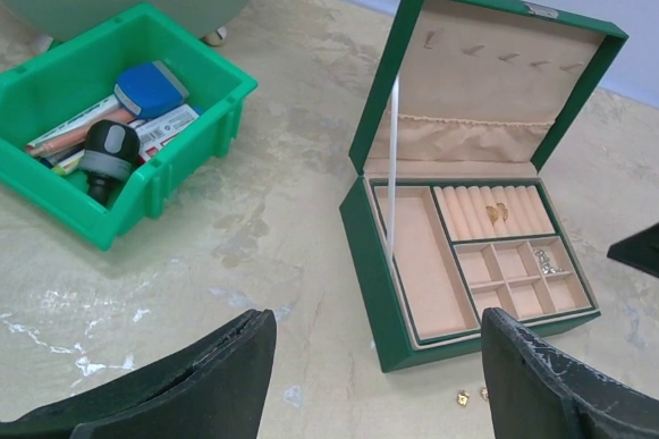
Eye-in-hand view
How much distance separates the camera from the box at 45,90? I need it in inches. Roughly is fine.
Approximately 14in.
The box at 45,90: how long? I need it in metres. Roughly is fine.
Approximately 0.19m.
